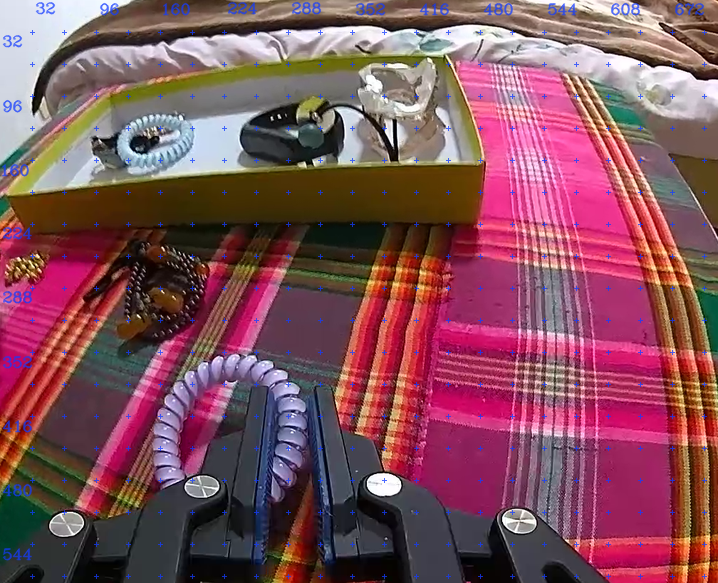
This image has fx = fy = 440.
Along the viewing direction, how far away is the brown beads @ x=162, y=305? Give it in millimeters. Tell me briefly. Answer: Maybe 170 mm.
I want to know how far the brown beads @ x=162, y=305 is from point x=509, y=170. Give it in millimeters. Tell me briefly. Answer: About 196 mm, straight-line.
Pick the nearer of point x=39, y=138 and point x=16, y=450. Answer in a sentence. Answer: Point x=16, y=450 is closer.
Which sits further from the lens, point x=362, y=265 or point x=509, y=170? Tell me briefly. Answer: Point x=509, y=170.
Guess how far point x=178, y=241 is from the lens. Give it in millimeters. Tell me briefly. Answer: About 210 mm.
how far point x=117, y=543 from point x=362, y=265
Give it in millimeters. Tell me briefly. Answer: roughly 149 mm
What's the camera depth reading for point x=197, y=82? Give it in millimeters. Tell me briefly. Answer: Somewhere near 300 mm.
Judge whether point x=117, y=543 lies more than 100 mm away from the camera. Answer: Nope
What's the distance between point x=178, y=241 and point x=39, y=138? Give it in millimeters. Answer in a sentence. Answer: They're about 304 mm apart.
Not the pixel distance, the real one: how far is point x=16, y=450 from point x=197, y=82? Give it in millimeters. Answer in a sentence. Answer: They're about 289 mm apart.
